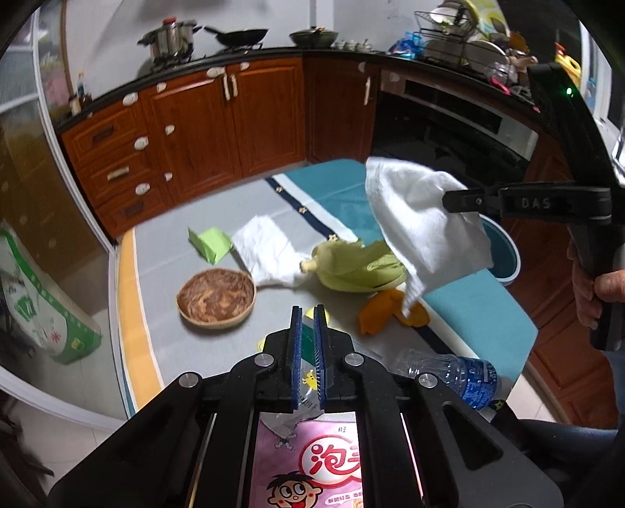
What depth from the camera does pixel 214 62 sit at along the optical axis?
746 mm

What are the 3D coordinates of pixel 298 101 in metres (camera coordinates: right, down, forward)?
(-0.041, -0.827, 1.112)

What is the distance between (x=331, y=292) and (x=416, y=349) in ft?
0.45

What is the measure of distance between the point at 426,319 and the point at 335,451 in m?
0.20

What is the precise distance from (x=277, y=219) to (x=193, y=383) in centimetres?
37.3

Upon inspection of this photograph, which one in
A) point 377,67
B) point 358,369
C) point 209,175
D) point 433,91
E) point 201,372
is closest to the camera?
point 358,369

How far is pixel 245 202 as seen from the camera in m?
0.46

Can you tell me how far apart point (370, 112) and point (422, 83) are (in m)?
0.29

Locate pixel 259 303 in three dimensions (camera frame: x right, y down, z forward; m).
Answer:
(-0.061, 0.065, 0.309)

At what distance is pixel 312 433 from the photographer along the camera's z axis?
6.56 inches

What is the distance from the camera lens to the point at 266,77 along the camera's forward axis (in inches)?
36.39

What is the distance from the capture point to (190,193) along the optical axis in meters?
1.13

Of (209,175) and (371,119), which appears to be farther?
(209,175)

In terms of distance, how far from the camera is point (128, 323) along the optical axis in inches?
10.89

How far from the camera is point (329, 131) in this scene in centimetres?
109.4

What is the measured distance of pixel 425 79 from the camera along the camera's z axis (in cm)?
54.2

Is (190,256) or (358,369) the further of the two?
(190,256)
